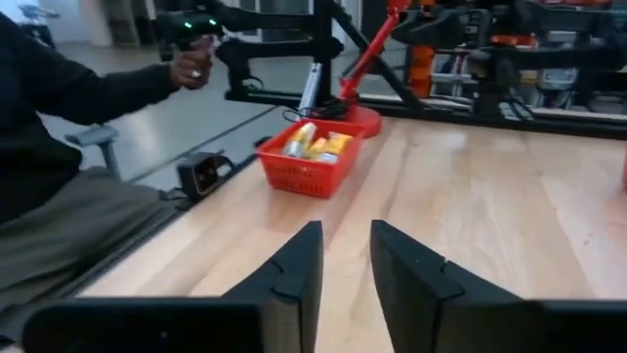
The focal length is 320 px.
Question: what is distance of the surface at <543, 178> to the camera
Tell me briefly.
Answer: Maybe 45.4 centimetres.

Question: is the camera less than 70 centimetres away from the surface at <133, 255>
Write 1 for yes and 0 for no.
Answer: 1

Question: Could you tell me how far apart the surface at <184, 120> and the surface at <410, 18> really are? Tell me briefly.
Answer: Looks like 266.8 centimetres.

Question: What depth would a depth sensor at the camera report for the surface at <184, 120>? Tell me briefly.
Answer: 285.5 centimetres or so.

Question: distance from the surface at <312, 257> to the surface at <132, 137>? Tell me briefly.
Answer: It comes to 279.7 centimetres.

Question: In this image, which is closer: the surface at <410, 18> or the surface at <132, 137>? Tell me briefly.
Answer: The surface at <410, 18> is nearer the lens.

Question: The surface at <333, 198> or the surface at <312, 257>, which one's closer? Tell me briefly.
Answer: The nearer one is the surface at <312, 257>.

Question: I need the actual distance from the surface at <543, 178> to the surface at <133, 255>, not the on-screen one. Tell me briefly.
Answer: I get 53.7 centimetres.

